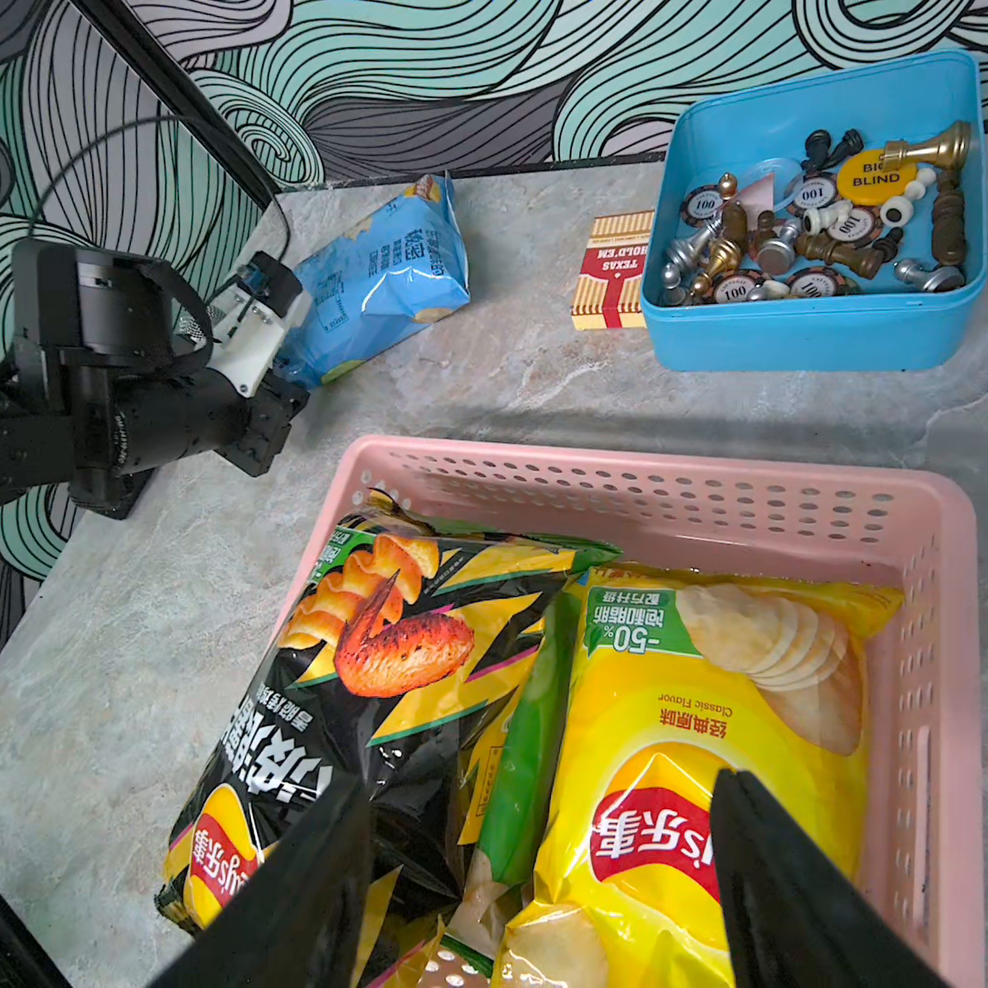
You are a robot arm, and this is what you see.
Measured along the approach axis, the fingertips are short of the green bag near (522,752) by 0.123 meters.
The lateral shift required before the jaws line up with the green bag near (522,752) is 0.005 meters left.
